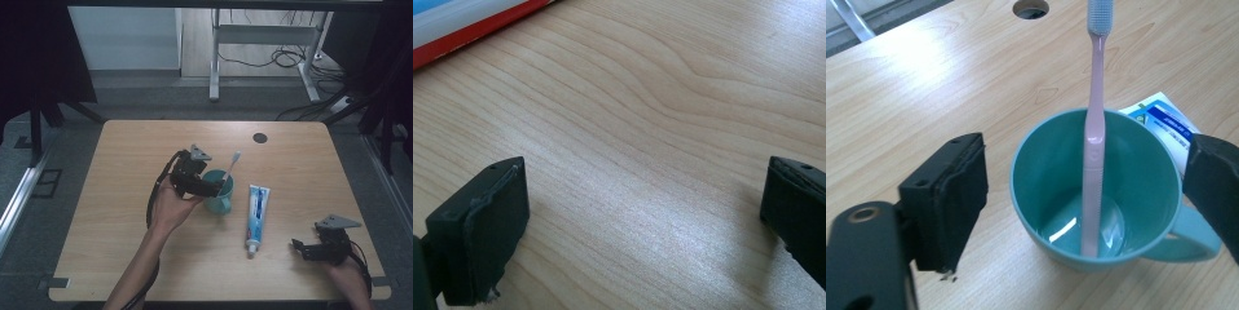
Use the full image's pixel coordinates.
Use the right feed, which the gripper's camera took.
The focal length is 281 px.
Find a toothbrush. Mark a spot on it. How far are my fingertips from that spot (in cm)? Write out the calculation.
Where the fingertips would meet: at (1081, 142), depth ≈ 10.8 cm
Toothbrush: at (1093, 129), depth ≈ 16.0 cm
Forward = object depth - fingertip depth = 16.0 - 10.8 = 5.2 cm
Right of the fingertips ≈ 1.0 cm
Down from the fingertips ≈ -1.0 cm
Straight-line distance = √(forward² + right² + down²) = √(5.2² + 1.0² + (-1.0)²) = 5.4 cm
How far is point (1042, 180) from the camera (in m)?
0.196
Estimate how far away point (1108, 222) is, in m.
0.230
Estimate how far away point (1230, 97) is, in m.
0.305
